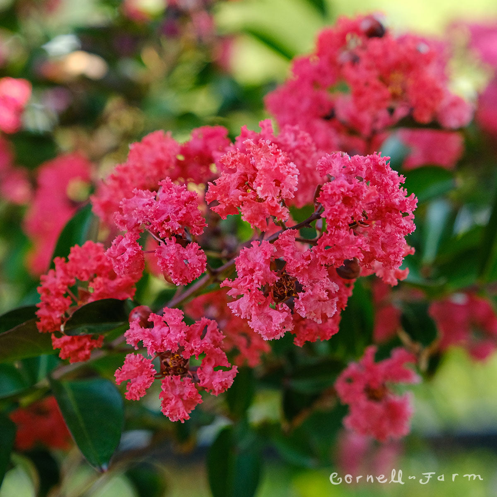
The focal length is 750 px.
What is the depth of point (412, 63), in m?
0.303
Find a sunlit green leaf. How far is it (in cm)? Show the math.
Position in the image: (98, 317)
Edges: (63, 328), (134, 306)
Apparent span = sqrt((134 - 63)^2 + (328 - 306)^2) = 74 px
Actual span ≈ 2.4 cm
Depth = focal length * actual span / apparent span = 750 * 2.4 / 74 = 24.3 cm
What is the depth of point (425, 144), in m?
0.385
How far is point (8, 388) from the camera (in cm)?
28.0
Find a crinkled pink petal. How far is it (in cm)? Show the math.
Position in the image: (136, 375)
Edges: (133, 399), (137, 353)
Apparent span = sqrt((137 - 133)^2 + (399 - 353)^2) = 46 px
Actual span ≈ 1.4 cm
Depth = focal length * actual span / apparent span = 750 * 1.4 / 46 = 22.8 cm
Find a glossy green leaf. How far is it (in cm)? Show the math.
Position in the image: (92, 417)
Edges: (78, 380), (107, 466)
Apparent span = sqrt((107 - 78)^2 + (466 - 380)^2) = 91 px
Actual span ≈ 3.1 cm
Depth = focal length * actual span / apparent span = 750 * 3.1 / 91 = 25.5 cm
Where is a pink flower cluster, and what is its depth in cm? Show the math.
Position in the image: (365, 87)
Edges: (267, 96), (446, 79)
Apparent span = sqrt((446 - 267)^2 + (96 - 79)^2) = 180 px
Actual span ≈ 7.4 cm
Depth = focal length * actual span / apparent span = 750 * 7.4 / 180 = 30.8 cm
